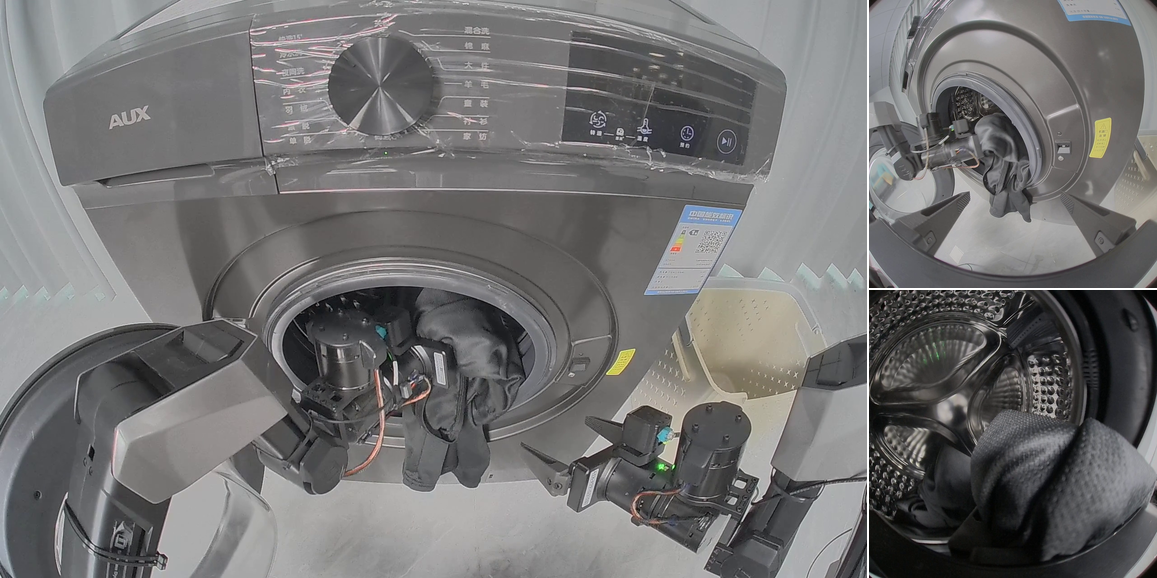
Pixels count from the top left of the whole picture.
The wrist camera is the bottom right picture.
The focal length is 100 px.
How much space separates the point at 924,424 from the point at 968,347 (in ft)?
0.724

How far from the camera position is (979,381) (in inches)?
8.56

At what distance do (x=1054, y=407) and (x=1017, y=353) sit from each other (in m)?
0.200

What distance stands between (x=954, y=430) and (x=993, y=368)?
0.192 meters

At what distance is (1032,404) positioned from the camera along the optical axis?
321 millimetres

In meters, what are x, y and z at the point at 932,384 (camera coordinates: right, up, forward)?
(-0.171, 0.106, 0.154)

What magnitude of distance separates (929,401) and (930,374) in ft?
0.194

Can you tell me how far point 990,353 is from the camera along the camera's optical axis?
20.6 centimetres

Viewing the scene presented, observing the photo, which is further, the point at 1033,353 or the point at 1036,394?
the point at 1036,394

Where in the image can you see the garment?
[1057, 477]

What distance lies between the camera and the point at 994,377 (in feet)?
0.799

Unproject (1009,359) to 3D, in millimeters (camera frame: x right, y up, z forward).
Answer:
(-8, 222, 246)

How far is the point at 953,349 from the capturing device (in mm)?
150

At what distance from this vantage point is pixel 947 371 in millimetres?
163

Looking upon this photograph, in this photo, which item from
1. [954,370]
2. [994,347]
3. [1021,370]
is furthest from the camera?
[1021,370]

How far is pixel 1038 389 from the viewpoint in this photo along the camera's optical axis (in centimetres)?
27.9

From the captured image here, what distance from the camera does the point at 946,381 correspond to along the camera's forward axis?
0.169 metres

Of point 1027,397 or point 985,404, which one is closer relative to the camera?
point 985,404
